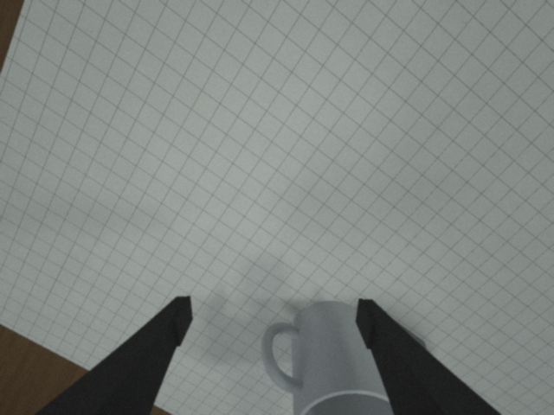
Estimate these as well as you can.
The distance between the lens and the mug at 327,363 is 18 cm.
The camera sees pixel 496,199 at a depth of 21 cm.
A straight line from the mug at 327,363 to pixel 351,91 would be 22 cm long.
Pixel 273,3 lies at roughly 18 cm from the camera.
